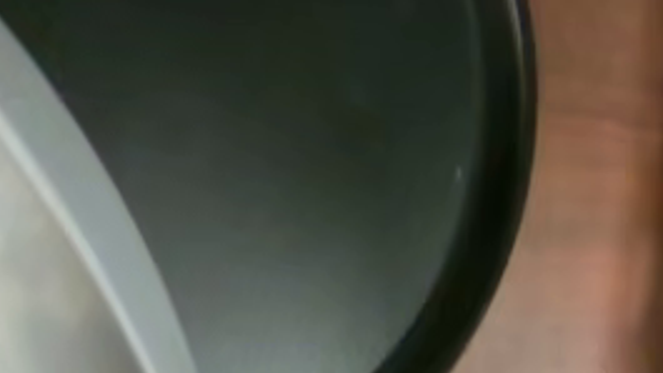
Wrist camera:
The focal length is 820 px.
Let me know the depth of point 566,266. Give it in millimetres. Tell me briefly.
From the viewpoint of this photo, point 566,266 is 471 mm away.
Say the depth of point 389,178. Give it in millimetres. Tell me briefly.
The distance from the camera to point 389,178 is 400 mm.
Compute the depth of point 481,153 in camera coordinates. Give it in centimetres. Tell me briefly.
Seen from the camera, point 481,153 lies at a depth of 42.4 cm.
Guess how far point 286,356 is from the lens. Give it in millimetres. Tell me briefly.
Point 286,356 is at a depth of 382 mm.
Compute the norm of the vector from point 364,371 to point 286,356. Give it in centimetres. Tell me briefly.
The real-world distance between point 364,371 and point 286,356 is approximately 4.6 cm.
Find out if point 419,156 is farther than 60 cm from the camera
No
